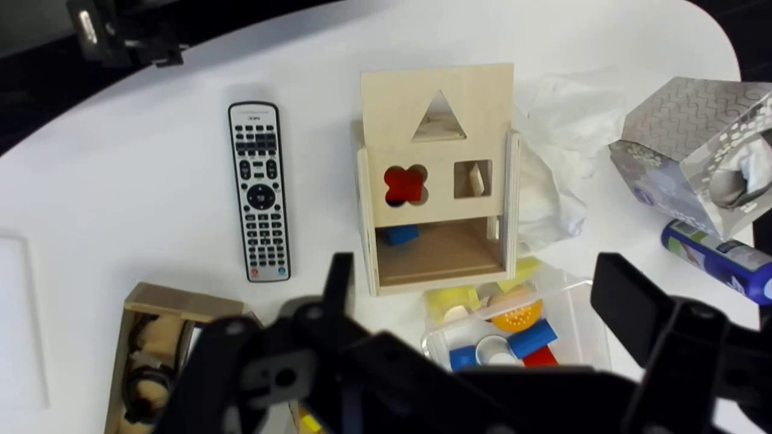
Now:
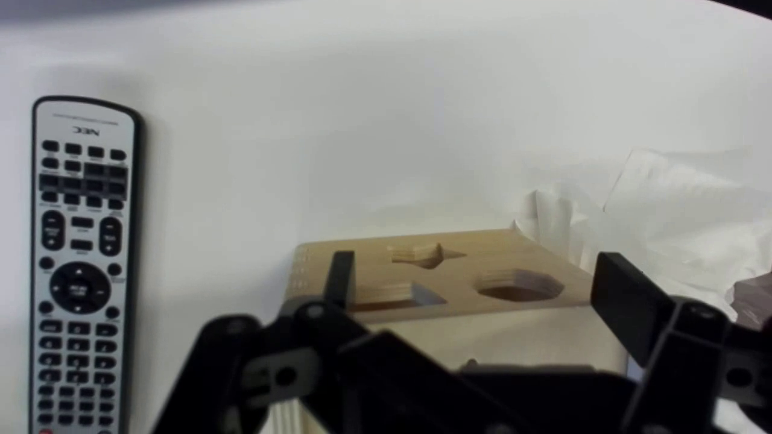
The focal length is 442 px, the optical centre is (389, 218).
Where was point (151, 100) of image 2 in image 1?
[276, 96]
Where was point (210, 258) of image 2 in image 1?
[316, 174]
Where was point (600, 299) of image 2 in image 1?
on the gripper
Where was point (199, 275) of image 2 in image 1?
[312, 184]
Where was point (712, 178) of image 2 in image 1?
[590, 87]
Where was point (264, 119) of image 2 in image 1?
[333, 96]
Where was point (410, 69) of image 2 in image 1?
[406, 55]
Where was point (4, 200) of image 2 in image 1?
[214, 159]
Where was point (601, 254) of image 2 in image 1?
on the gripper
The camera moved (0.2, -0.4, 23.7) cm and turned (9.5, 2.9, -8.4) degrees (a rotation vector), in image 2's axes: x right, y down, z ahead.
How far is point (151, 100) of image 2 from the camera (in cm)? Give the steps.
Match in image 1: (276, 96)
Lens distortion: small
With the camera's turn undone = (276, 96) rotated by (-9.5, -2.9, 8.4) degrees = (270, 154)
Disparity in x = 270 - 151 = 119 px
Pixels from centre = 270 - 389 = -119 px
Depth = (focal length * move right - pixels from centre * move ahead) / disparity = (442 * 0.2 - (-119) * 23.7) / 119 = (88.4 - (-2820.3)) / 119 = 2908.7 / 119 = 24.4 cm
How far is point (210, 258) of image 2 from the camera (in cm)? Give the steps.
Match in image 1: (316, 174)
Lens distortion: small
With the camera's turn undone = (316, 174) rotated by (-9.5, -2.9, 8.4) degrees = (295, 235)
Disparity in x = 295 - 210 = 85 px
Pixels from centre = 295 - 389 = -94 px
Depth = (focal length * move right - pixels from centre * move ahead) / disparity = (442 * 0.2 - (-94) * 23.7) / 85 = (88.4 - (-2227.8)) / 85 = 2316.2 / 85 = 27.2 cm
